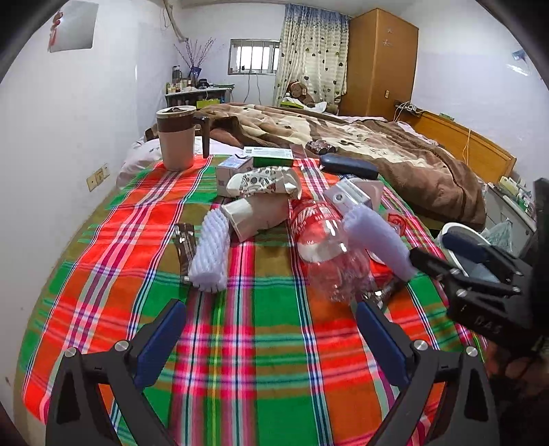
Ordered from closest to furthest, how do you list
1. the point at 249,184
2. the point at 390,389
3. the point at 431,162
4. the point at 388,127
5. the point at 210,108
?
1. the point at 390,389
2. the point at 249,184
3. the point at 431,162
4. the point at 210,108
5. the point at 388,127

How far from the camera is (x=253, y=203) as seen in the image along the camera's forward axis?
247mm

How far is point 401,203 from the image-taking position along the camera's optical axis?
36.5cm

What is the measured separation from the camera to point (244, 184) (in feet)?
0.830

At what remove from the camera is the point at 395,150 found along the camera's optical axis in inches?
41.67

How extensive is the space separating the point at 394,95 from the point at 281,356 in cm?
250.8

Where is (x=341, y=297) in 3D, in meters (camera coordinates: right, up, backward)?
(0.061, -0.050, -0.175)

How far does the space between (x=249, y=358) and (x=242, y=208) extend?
6.37 inches

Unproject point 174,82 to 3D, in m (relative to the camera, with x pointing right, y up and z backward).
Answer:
(-1.155, 1.871, -1.767)

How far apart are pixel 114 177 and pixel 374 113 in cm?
243.7

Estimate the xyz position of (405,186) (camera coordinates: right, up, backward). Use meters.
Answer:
(0.505, 0.207, -0.670)

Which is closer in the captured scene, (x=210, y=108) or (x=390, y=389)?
(x=390, y=389)

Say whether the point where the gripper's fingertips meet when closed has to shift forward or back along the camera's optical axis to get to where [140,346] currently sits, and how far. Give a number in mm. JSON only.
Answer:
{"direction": "back", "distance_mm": 66}

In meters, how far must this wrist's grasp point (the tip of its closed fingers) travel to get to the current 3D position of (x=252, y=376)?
0.069

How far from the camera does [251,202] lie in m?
0.247

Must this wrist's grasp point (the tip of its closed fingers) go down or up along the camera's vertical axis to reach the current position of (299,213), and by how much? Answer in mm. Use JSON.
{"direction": "up", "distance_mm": 63}

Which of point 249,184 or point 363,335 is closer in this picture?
point 363,335

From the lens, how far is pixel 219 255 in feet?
0.619

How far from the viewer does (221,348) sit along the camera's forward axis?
5.92 inches

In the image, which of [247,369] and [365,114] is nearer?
[247,369]

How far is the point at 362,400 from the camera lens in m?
0.118

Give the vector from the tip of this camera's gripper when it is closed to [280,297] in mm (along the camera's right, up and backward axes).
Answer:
(8, -19, -64)

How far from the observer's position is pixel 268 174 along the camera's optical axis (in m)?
0.249

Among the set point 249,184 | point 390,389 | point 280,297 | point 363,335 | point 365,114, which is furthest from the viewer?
point 365,114

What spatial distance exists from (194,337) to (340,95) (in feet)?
9.630

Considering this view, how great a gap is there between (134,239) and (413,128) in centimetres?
232.7

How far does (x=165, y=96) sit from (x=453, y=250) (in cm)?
262.9
